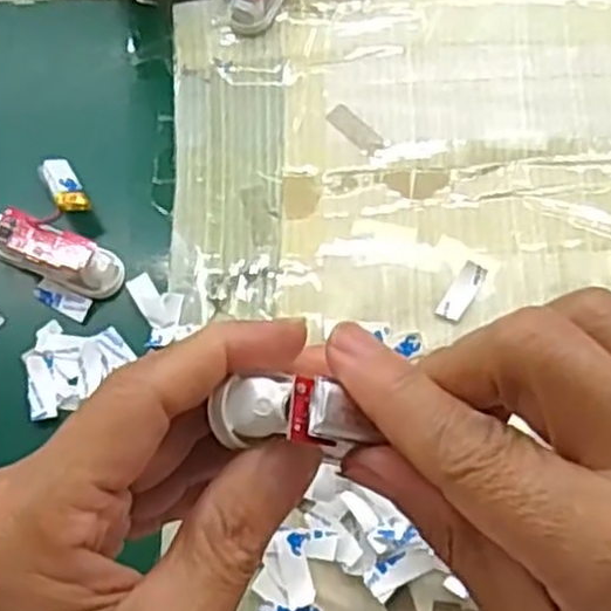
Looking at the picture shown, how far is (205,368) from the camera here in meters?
0.201

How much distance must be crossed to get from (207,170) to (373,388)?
8.26 inches

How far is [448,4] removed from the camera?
41.2cm

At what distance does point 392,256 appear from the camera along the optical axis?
36.7cm

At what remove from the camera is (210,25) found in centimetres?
41.3

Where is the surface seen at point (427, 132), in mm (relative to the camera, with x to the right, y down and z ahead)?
(55, -78, 389)

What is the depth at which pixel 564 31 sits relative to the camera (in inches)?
15.92

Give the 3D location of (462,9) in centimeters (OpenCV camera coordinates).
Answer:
(7.5, -14.1, 41.0)

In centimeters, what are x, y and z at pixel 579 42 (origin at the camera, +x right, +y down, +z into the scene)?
(12.7, -12.2, 40.2)

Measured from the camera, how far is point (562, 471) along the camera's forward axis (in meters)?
0.178

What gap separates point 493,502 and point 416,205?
0.701ft

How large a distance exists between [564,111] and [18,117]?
252 millimetres

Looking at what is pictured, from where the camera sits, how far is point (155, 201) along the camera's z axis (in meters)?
0.384

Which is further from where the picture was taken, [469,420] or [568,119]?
[568,119]

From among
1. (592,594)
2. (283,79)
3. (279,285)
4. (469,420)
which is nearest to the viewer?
(592,594)

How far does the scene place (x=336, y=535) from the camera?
0.323m

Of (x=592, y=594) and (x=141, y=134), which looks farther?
(x=141, y=134)

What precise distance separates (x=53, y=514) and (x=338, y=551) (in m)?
0.162

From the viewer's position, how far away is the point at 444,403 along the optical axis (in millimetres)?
193

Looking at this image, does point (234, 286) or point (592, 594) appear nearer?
point (592, 594)

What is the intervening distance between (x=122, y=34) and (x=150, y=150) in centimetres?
7.0

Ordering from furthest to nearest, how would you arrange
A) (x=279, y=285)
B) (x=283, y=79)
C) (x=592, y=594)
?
(x=283, y=79)
(x=279, y=285)
(x=592, y=594)
